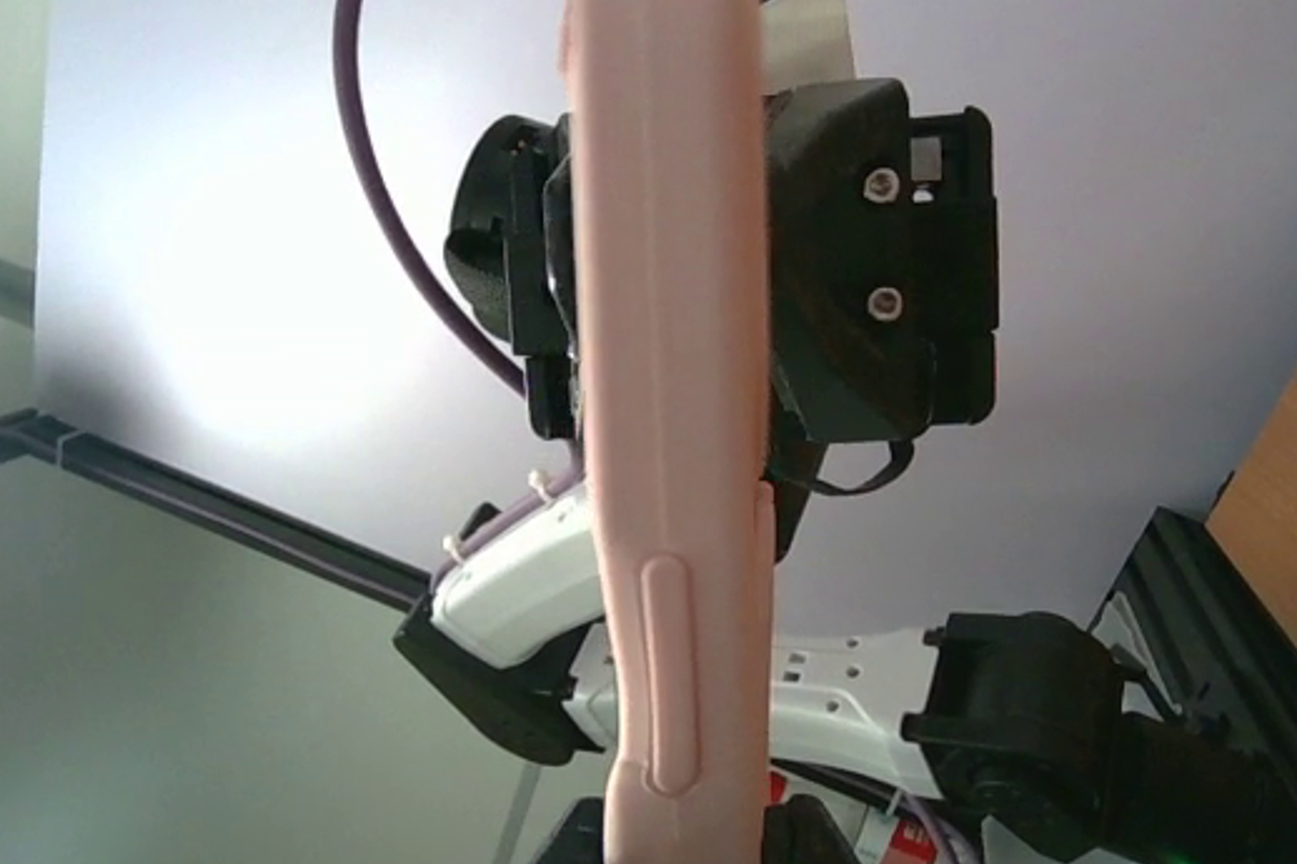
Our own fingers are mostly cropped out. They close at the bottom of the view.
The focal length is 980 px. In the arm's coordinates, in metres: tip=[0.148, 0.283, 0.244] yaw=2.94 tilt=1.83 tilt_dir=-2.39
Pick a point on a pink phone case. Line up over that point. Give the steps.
Pink phone case: at (664, 13)
Where the gripper would land: right of the picture
Offset right in the picture ≈ 0.052 m, after correcting for the viewing angle (in raw pixels, the point is left of the landing spot)
Offset up in the picture ≈ -0.041 m
Picture right, in the arm's axes = (cos(yaw), sin(yaw)) = (cos(2.94), sin(2.94)) = (-0.980, 0.200)
Picture up, in the arm's axes = (-sin(yaw), cos(yaw)) = (-0.200, -0.980)
Move = offset right × picture right + offset up × picture up = 0.052 × (-0.980, 0.200) + (-0.041) × (-0.200, -0.980) = (-0.043, 0.051) m
Goal = tip + move = (0.148, 0.283) + (-0.043, 0.051) = (0.105, 0.334) m
Distance to move = √((-0.043)² + 0.051²) = 0.067 m
Lined up before moving (within 0.02 m)? 0.067 ≥ 0.02, so no
